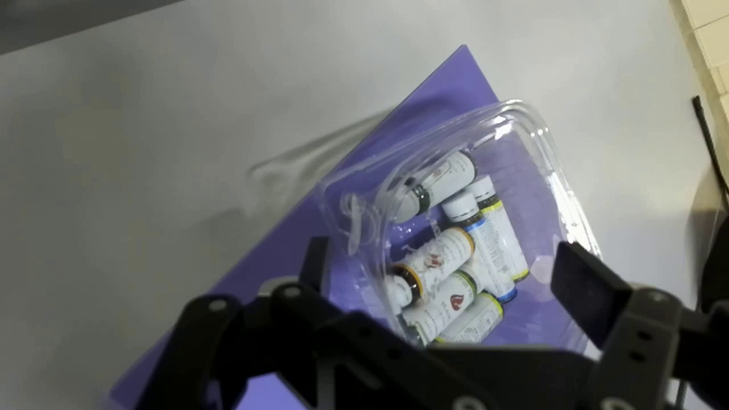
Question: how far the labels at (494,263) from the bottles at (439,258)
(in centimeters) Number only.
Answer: 5.0

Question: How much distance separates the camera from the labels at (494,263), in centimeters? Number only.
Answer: 27.4

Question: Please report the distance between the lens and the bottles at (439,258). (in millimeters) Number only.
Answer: 245

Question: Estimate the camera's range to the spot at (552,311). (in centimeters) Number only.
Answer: 35.1

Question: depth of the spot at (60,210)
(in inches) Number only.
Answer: 6.4

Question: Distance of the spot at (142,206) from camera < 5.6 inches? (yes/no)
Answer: no

